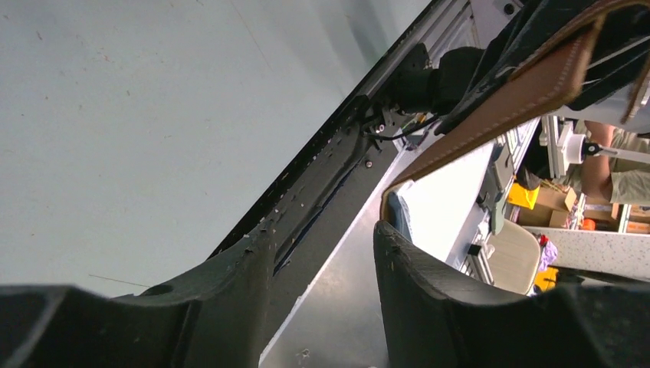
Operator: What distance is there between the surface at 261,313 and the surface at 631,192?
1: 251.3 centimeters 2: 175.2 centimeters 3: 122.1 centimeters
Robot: 2
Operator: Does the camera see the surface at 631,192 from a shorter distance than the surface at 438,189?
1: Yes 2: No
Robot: 2
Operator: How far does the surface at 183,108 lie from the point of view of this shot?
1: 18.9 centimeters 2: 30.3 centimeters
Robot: 2
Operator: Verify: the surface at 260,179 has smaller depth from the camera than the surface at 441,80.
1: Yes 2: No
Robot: 1
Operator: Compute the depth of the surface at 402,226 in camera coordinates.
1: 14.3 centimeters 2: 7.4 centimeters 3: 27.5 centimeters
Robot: 1
